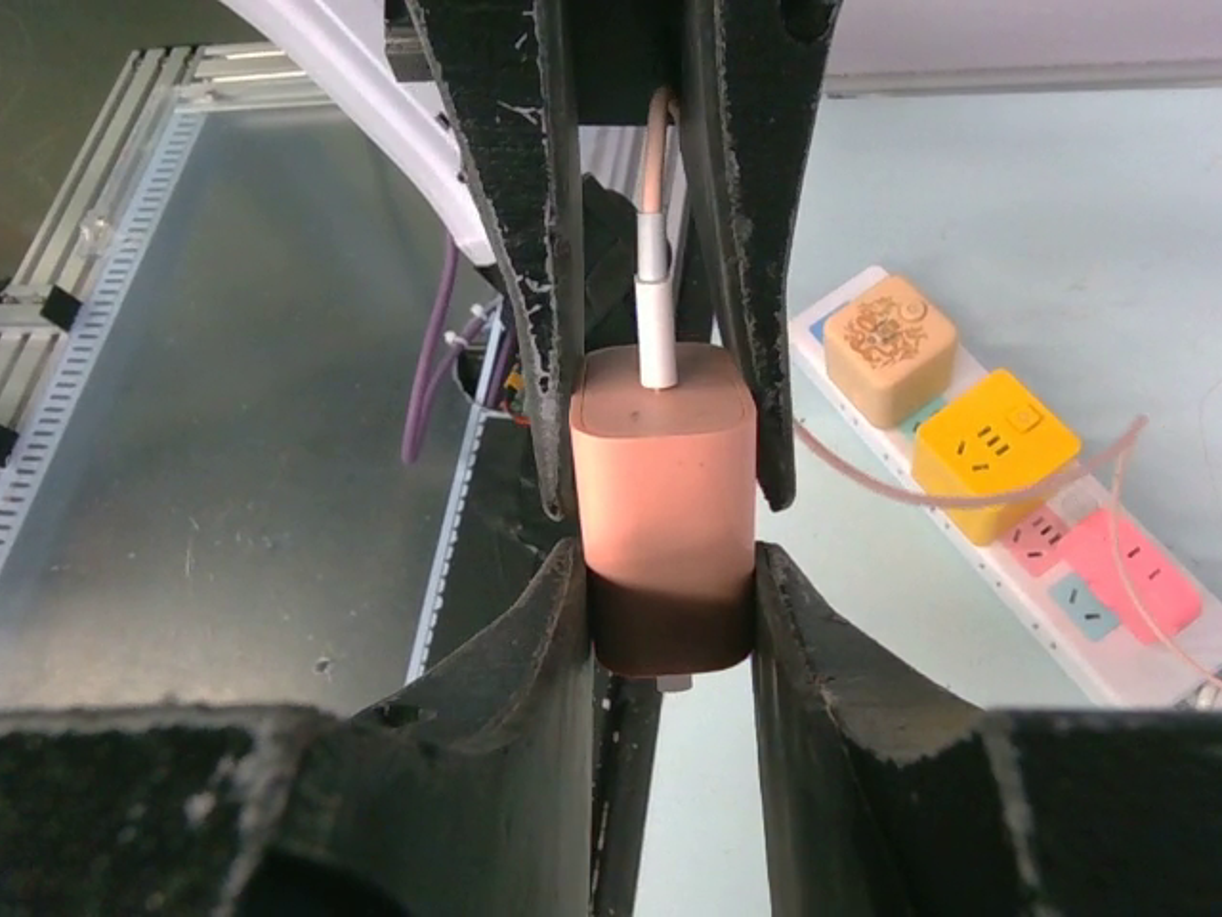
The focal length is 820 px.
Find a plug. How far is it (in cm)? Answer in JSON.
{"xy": [661, 440], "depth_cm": 11.3}
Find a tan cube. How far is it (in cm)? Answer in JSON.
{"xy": [886, 335], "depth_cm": 44.0}
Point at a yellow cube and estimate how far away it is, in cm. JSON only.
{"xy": [993, 440], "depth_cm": 40.8}
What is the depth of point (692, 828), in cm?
44.5
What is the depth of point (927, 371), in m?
0.44
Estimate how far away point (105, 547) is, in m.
0.58
